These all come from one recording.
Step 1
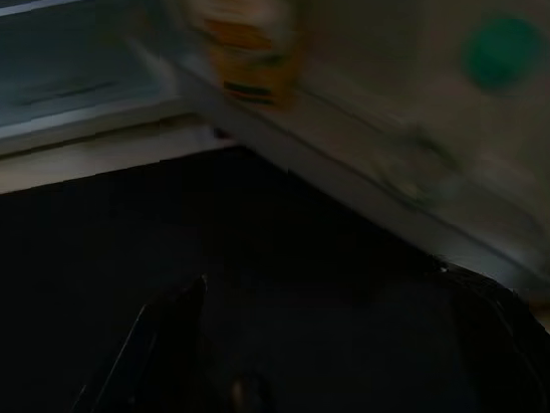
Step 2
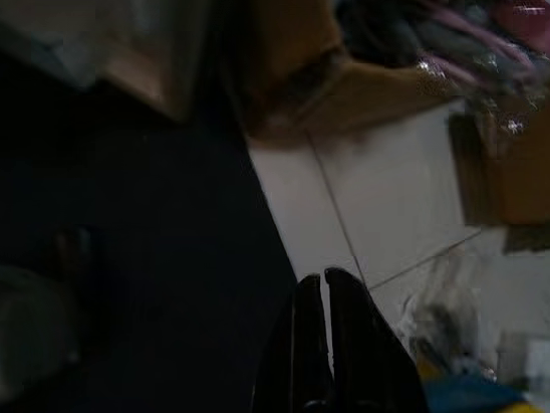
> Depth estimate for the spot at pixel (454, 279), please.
~72.7 centimeters
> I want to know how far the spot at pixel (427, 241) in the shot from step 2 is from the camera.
~73.3 centimeters
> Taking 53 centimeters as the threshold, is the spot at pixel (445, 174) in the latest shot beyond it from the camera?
yes
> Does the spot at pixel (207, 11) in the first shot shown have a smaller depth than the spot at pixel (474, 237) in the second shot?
yes
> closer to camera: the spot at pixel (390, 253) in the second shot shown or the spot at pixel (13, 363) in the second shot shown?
the spot at pixel (13, 363) in the second shot shown
